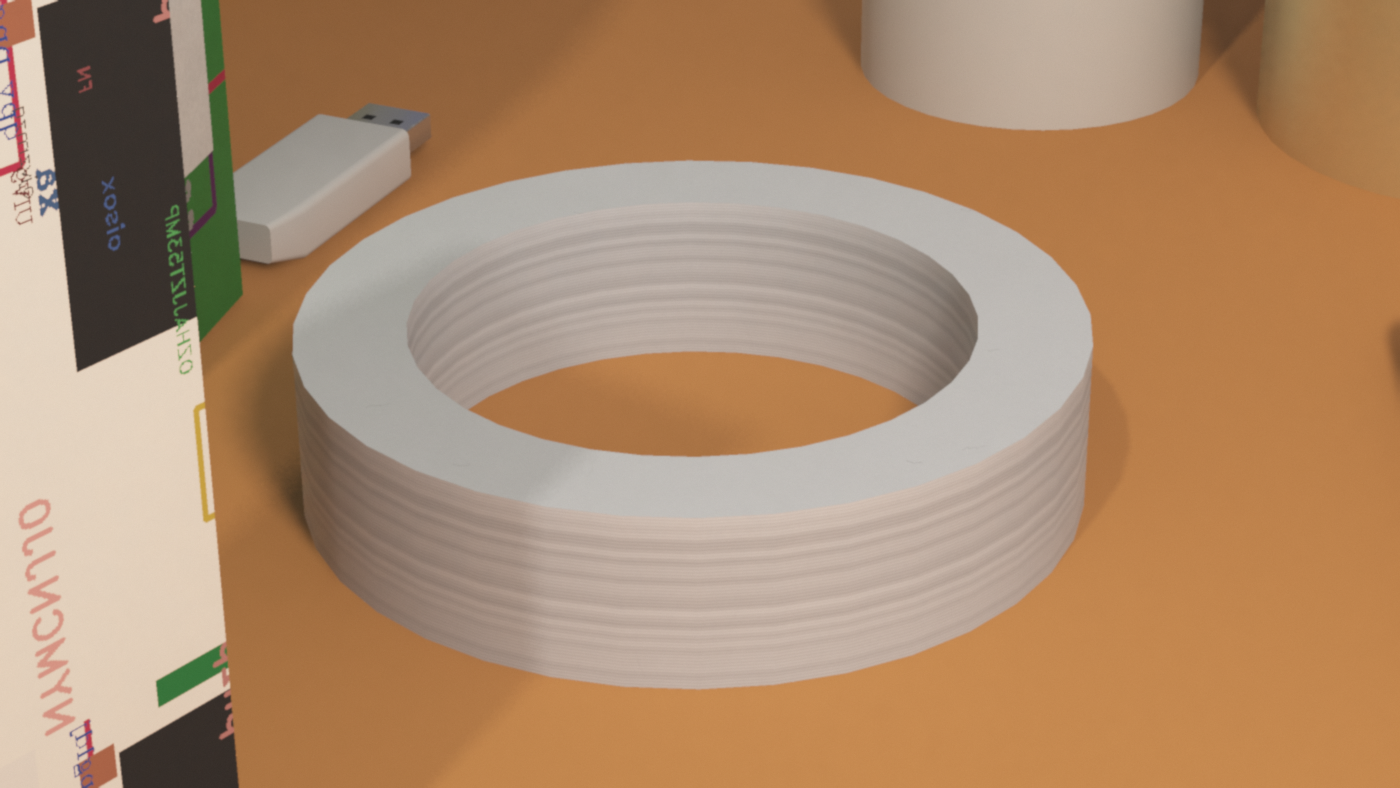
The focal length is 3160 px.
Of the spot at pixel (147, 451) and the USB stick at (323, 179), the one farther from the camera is the USB stick at (323, 179).
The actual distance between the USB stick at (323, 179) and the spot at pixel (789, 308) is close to 8.5 centimetres.
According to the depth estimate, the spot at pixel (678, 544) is 37.5 centimetres from the camera.
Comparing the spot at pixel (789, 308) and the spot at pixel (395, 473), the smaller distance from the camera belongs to the spot at pixel (395, 473).
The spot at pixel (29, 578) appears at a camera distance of 29.2 centimetres.
